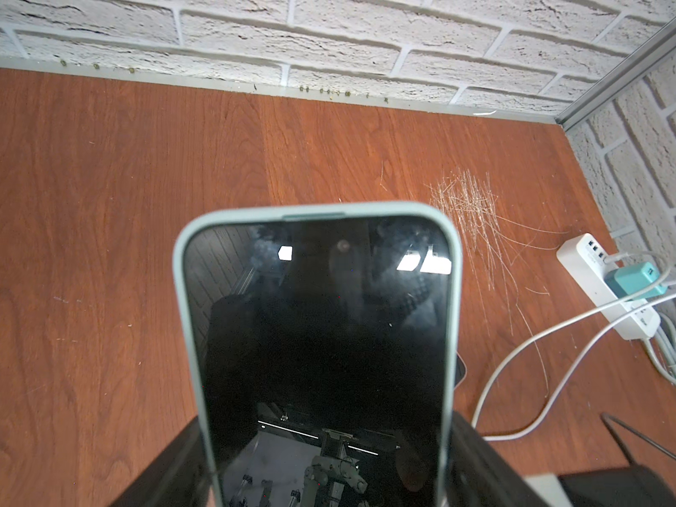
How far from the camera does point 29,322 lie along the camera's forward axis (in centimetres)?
24.7

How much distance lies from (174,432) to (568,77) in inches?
30.63

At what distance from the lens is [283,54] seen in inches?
15.80

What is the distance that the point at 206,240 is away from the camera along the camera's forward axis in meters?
0.071

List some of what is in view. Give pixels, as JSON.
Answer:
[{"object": "phone", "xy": [320, 333]}]

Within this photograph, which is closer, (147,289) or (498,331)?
(147,289)

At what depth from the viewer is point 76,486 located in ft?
0.724

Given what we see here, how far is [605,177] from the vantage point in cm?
57.7

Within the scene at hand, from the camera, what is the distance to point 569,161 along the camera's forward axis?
1.816 feet

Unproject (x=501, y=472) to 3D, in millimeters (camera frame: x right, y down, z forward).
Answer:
(38, 47, 66)

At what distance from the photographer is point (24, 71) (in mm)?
321

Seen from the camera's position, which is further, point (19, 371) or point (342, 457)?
point (19, 371)

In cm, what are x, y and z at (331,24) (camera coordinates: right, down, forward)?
(-0.9, -28.2, 37.9)

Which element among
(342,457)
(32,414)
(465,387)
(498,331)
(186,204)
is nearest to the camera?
(342,457)

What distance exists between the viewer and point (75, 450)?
8.97 inches

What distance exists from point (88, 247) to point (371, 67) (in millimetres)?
434

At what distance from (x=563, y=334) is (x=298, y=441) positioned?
0.472 metres

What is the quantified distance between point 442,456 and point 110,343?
0.996 feet
